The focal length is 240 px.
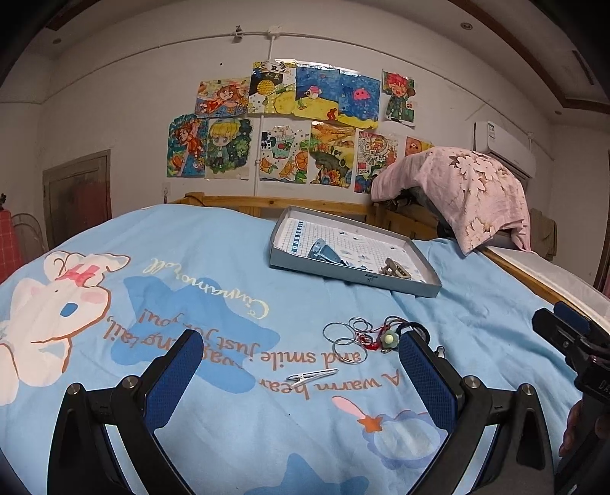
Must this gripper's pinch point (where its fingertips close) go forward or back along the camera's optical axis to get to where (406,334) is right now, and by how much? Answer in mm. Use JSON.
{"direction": "back", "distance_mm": 29}

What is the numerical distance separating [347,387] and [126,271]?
311 mm

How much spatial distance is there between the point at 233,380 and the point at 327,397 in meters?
0.093

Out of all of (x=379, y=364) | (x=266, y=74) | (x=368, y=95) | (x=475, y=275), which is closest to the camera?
(x=379, y=364)

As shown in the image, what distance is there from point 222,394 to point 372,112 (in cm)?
145.5

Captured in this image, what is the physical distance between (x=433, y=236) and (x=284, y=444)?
90.6 cm

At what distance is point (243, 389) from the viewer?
18.0cm

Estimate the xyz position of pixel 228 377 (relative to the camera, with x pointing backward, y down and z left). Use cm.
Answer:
(-18.7, 10.1, 6.6)

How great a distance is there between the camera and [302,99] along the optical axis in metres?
1.055

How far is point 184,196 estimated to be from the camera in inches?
46.87

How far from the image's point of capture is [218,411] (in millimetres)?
152

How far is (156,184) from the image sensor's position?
1.139 m

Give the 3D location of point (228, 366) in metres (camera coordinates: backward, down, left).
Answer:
(-0.200, 0.096, 0.069)

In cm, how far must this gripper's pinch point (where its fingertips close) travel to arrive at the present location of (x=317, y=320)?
20.0

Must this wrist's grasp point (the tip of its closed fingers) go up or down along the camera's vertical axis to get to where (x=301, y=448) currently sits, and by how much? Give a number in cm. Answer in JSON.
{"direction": "down", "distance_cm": 10.9}

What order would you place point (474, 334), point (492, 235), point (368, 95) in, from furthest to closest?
point (368, 95)
point (492, 235)
point (474, 334)

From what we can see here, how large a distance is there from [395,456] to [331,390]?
0.097 meters

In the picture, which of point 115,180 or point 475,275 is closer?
point 475,275

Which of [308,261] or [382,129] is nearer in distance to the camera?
[308,261]

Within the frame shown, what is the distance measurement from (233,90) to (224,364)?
1.358 m

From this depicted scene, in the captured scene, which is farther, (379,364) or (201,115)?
(201,115)

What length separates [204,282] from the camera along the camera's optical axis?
0.314 m

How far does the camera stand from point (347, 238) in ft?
1.881

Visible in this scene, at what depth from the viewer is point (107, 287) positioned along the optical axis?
211 mm

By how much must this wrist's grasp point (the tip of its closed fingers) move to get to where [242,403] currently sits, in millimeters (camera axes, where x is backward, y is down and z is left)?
(-36, 80, 49)

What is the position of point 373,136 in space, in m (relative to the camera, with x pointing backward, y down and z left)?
(-1.169, -0.750, -0.415)

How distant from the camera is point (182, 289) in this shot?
281 mm
